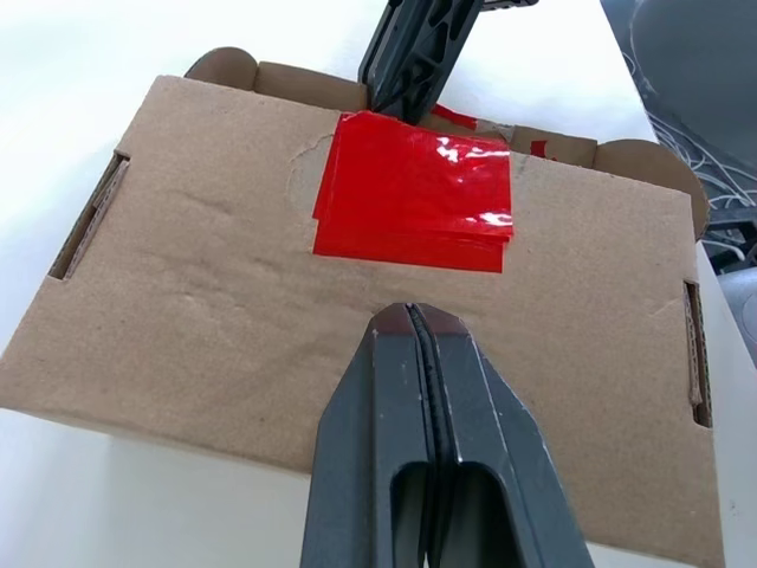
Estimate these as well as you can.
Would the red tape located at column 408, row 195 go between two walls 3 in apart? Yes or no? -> yes
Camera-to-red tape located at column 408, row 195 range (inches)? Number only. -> 5
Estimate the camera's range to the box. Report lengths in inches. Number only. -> 4
